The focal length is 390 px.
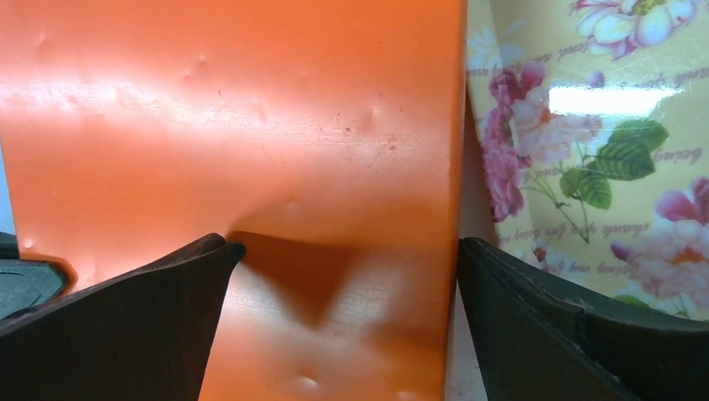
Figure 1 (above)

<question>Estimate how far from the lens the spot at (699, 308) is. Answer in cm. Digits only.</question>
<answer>13</answer>
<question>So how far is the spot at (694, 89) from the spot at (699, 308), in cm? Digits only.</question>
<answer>7</answer>
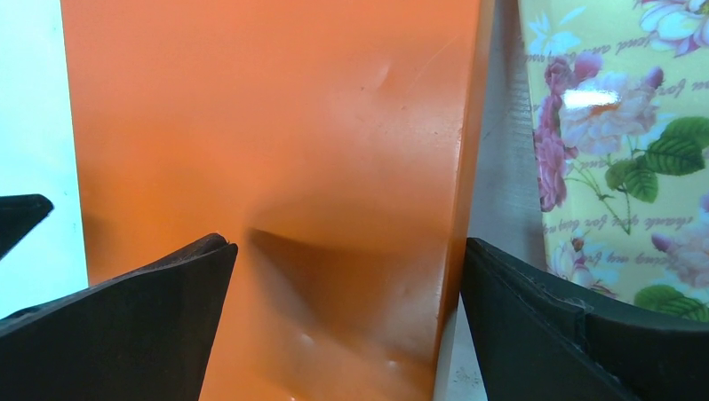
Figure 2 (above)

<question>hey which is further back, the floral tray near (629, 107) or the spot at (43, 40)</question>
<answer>spot at (43, 40)</answer>
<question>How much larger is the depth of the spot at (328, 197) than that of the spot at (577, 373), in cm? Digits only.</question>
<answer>6</answer>
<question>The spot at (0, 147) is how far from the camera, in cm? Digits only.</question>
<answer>40</answer>
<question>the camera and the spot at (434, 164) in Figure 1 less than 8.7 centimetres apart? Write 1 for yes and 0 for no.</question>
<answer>0</answer>
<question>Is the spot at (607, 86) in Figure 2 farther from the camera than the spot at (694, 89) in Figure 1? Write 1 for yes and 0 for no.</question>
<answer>1</answer>
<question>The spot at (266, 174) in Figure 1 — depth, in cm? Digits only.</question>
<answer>14</answer>
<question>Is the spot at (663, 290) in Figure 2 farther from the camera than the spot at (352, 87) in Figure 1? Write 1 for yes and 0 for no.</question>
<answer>1</answer>
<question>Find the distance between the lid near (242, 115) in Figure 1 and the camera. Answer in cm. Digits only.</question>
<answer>14</answer>
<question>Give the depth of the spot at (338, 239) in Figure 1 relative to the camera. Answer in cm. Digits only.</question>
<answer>13</answer>
